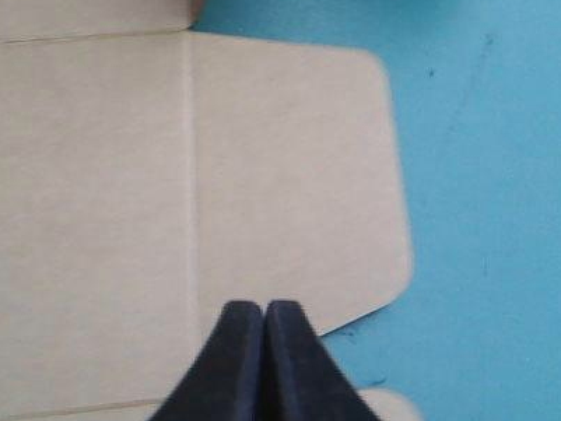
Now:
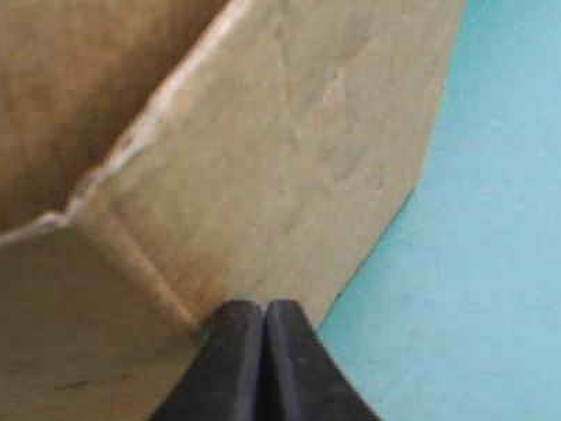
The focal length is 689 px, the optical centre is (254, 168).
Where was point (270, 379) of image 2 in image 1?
on the gripper
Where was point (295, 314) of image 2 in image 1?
on the gripper
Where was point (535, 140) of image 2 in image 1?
out of view
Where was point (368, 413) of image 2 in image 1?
on the gripper
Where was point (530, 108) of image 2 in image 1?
out of view
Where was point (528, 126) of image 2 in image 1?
out of view
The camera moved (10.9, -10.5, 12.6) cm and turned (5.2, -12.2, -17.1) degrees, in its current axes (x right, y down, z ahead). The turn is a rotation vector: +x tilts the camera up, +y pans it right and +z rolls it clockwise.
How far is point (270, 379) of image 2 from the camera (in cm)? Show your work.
Match in image 1: it moves with the camera, so can't triangulate
Depth by eye ~ 9.7 cm
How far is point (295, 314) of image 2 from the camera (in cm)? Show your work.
Match in image 1: it moves with the camera, so can't triangulate
Depth by eye ~ 11.2 cm
